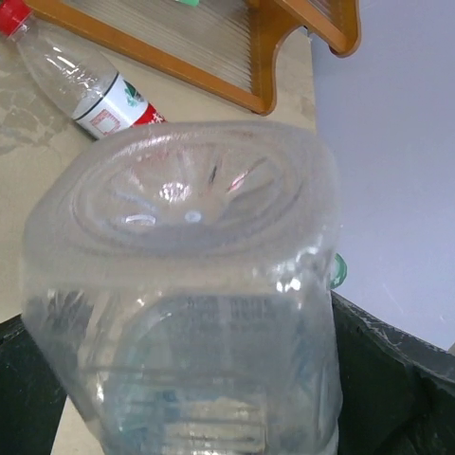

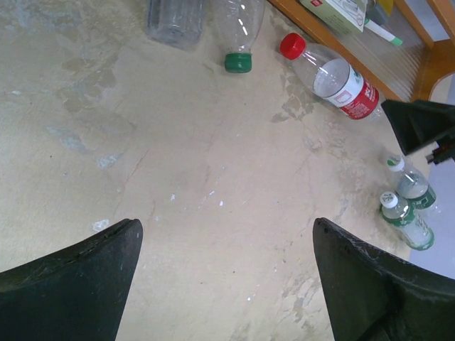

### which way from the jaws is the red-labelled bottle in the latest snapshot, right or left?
right

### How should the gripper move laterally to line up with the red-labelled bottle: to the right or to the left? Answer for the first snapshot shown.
left

